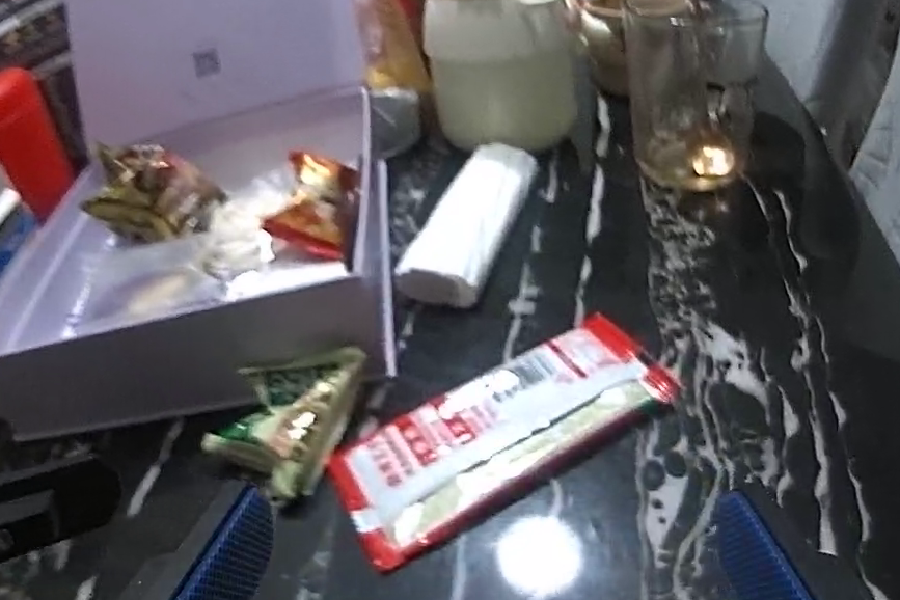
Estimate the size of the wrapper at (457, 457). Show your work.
Real size: about 13.6 cm
Edges: (350, 518), (642, 354)
Apparent size = sqrt((642 - 350)^2 + (518 - 354)^2) = 335 px
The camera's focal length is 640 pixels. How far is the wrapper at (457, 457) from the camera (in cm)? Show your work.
Depth = focal length * real size / apparent size = 640 * 13.6 / 335 = 26.0 cm
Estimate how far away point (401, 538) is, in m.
0.217
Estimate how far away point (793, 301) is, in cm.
29.4
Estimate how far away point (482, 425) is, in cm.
24.7
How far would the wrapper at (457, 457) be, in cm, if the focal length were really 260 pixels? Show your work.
Depth = focal length * real size / apparent size = 260 * 13.6 / 335 = 10.6 cm
